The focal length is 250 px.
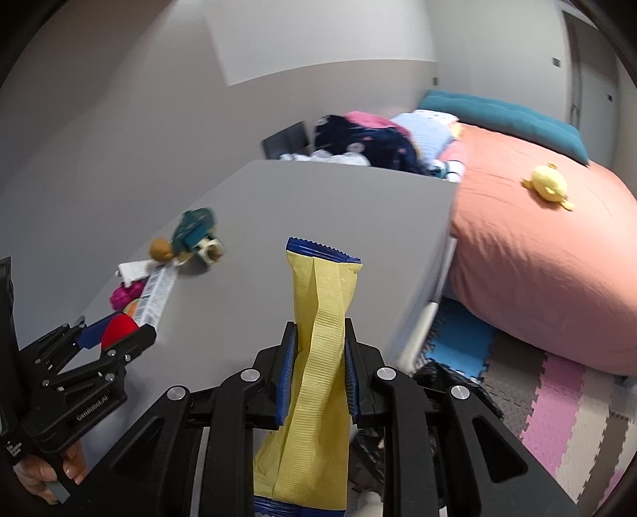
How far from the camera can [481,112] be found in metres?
1.181

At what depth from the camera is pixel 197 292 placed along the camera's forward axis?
288 millimetres

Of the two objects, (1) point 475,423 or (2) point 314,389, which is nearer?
(1) point 475,423

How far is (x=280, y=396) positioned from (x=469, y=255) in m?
0.799

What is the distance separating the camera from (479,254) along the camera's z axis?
65.9 centimetres

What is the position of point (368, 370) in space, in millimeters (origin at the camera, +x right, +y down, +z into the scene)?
(18, 37, 81)

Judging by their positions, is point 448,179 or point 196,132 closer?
point 196,132

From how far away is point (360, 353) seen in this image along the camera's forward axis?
0.091 m

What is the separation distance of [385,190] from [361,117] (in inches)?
17.27

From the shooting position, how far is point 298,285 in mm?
122

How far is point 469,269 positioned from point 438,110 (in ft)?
4.489

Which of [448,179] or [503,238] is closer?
[503,238]

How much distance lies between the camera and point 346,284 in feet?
0.439

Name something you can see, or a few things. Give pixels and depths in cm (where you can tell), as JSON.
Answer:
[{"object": "yellow wrapper", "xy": [319, 358], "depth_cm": 9.5}, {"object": "bed", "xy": [538, 278]}, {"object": "yellow plush", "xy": [548, 187]}]

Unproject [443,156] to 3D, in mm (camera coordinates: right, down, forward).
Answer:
(490, -438, 802)

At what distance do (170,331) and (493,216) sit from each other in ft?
2.959

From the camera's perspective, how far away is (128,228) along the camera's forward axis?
385mm

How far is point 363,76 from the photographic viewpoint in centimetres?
82.4
